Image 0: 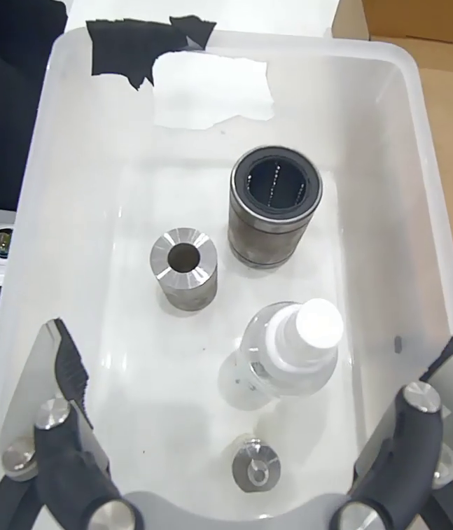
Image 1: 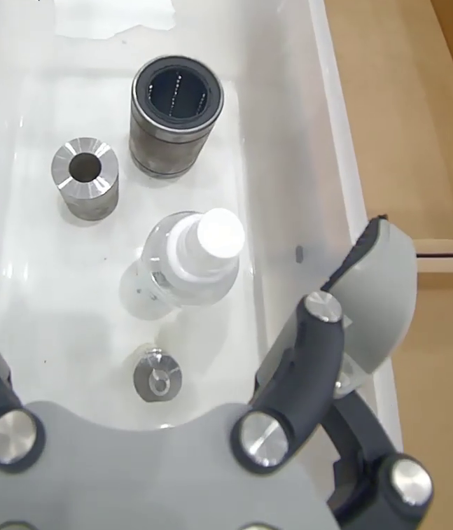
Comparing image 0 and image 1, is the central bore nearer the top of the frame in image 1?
yes

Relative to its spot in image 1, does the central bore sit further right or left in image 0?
right

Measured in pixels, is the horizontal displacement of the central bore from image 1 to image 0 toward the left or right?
right

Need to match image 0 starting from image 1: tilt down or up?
up

